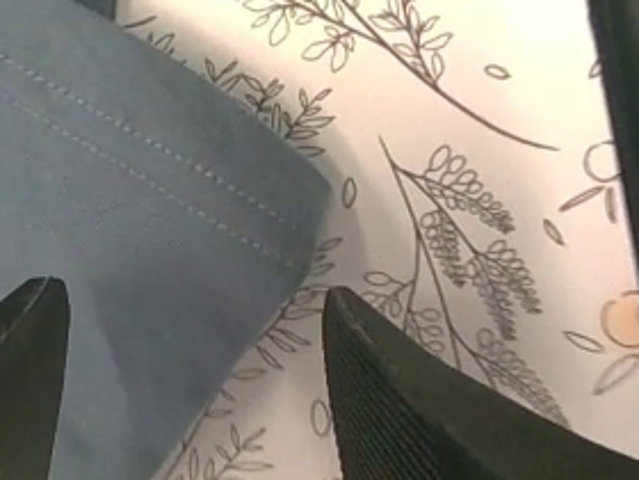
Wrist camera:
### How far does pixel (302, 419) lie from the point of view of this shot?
approx. 7.3 inches

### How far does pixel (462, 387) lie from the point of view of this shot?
approx. 4.0 inches

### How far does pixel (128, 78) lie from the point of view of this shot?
approx. 5.9 inches

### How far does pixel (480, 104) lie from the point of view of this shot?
approx. 6.3 inches

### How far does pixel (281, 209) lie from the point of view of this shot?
approx. 6.1 inches

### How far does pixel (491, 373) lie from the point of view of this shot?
approx. 6.9 inches

